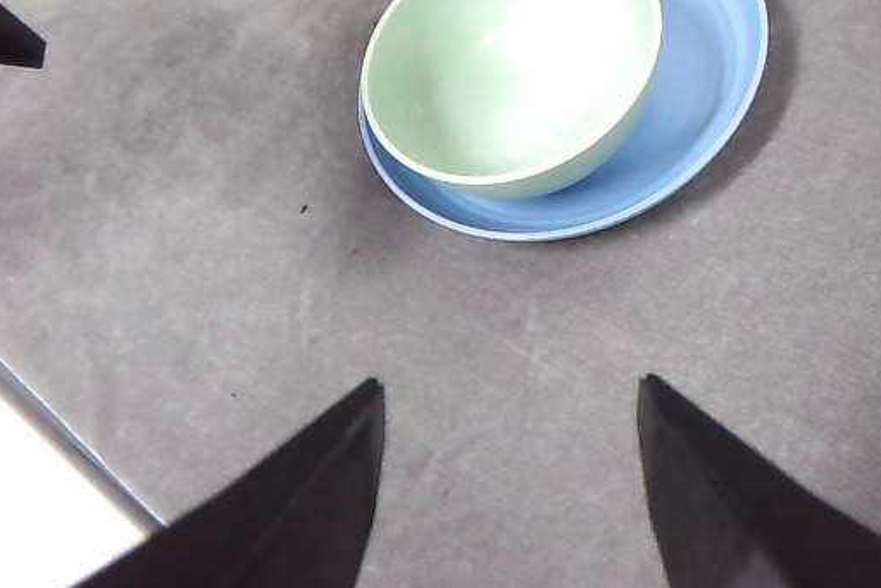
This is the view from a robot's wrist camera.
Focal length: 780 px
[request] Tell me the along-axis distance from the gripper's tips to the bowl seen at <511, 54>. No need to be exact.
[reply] Approximately 29 cm
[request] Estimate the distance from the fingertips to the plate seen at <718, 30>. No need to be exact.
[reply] Approximately 30 cm
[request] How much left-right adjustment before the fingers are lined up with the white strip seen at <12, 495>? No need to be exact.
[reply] Left 24 cm
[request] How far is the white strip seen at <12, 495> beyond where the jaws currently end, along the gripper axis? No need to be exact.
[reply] Approximately 20 cm
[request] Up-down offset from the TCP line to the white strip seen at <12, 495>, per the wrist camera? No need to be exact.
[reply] Down 19 cm
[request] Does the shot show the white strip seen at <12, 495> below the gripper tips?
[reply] Yes
